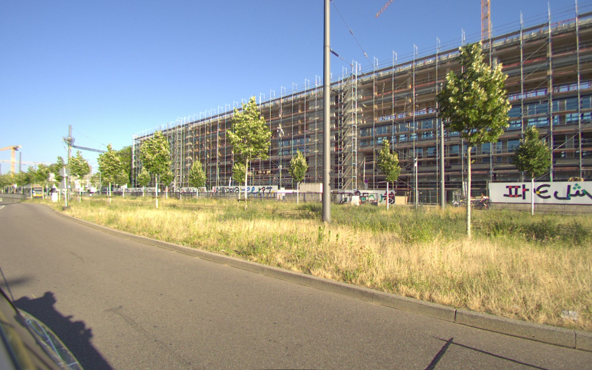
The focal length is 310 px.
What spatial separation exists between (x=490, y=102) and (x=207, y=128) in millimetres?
77410

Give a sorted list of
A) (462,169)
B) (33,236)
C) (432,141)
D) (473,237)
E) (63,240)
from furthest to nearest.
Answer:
(432,141) → (462,169) → (33,236) → (63,240) → (473,237)

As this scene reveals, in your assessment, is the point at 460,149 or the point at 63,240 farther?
the point at 460,149

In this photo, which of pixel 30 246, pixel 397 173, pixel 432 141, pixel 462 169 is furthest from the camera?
pixel 432 141

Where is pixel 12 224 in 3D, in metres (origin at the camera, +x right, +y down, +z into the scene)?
(-12.97, 1.81, 14.32)

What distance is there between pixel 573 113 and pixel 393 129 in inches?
798

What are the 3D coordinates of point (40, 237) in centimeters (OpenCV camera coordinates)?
(-804, 166, 986)

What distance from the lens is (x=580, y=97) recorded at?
32.7 meters

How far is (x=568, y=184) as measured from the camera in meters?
28.7

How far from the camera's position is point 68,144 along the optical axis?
39.0m

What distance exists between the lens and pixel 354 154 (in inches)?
2043

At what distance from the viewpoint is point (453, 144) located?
41824 mm

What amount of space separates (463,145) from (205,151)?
59341mm

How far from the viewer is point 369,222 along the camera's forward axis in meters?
10.4

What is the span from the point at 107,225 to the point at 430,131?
4157 cm

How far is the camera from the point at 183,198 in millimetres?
53162

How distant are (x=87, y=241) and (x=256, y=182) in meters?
58.1

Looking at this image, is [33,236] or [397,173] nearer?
[33,236]

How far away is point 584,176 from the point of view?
3286 centimetres

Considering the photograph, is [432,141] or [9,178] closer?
[432,141]

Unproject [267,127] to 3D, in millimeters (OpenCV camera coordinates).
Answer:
(-1226, -2759, 15570)

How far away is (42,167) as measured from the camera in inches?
1921

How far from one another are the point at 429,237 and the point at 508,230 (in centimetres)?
463
